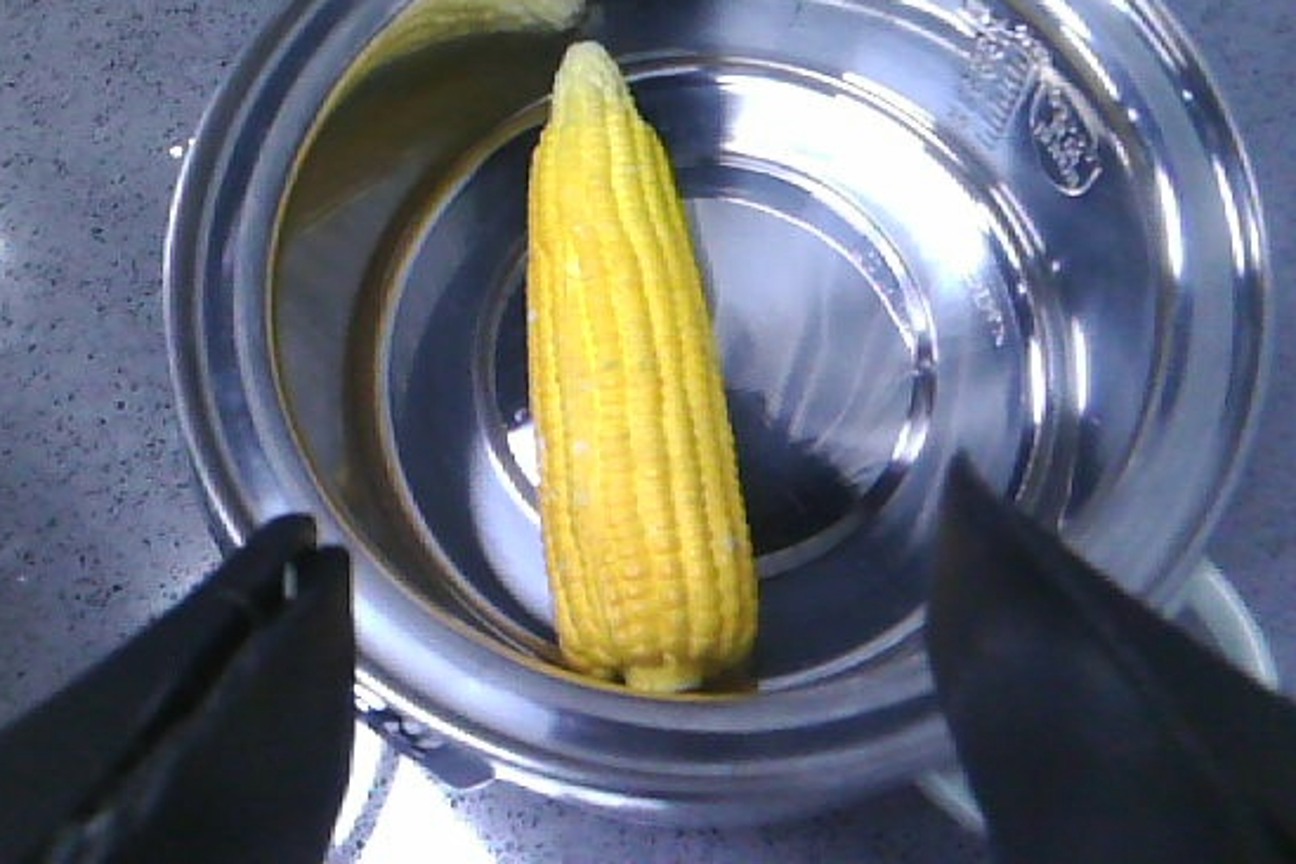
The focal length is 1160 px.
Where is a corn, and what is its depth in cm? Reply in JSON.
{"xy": [643, 504], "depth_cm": 26.8}
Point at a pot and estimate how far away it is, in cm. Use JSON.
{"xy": [961, 168], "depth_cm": 32.3}
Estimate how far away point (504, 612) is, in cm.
30.7
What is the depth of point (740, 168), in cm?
35.9
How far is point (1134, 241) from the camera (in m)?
0.267
